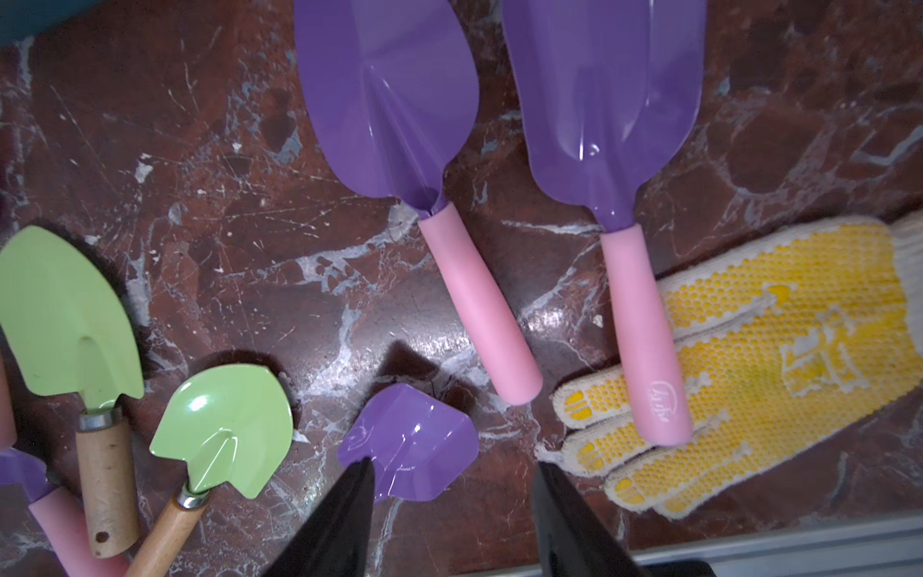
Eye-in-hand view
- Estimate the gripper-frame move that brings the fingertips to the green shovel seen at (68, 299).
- 21.6 cm to the left, 0.2 cm up, 9.6 cm forward
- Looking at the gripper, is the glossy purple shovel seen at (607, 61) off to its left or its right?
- right
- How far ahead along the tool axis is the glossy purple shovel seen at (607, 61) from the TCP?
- approximately 8.5 cm
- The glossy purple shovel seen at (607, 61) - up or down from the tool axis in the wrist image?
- up
